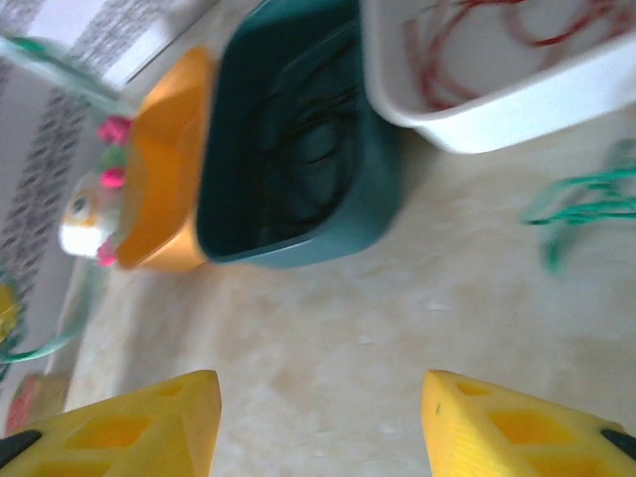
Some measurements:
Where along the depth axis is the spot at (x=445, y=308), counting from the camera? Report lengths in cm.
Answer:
22.9cm
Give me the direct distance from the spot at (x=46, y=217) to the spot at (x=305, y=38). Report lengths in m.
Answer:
0.630m
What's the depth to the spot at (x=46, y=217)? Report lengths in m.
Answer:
0.720m
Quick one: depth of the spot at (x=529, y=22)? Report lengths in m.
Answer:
0.242m
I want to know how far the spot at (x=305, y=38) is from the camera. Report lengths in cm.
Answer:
35.6cm
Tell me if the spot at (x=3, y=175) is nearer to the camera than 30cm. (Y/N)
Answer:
N
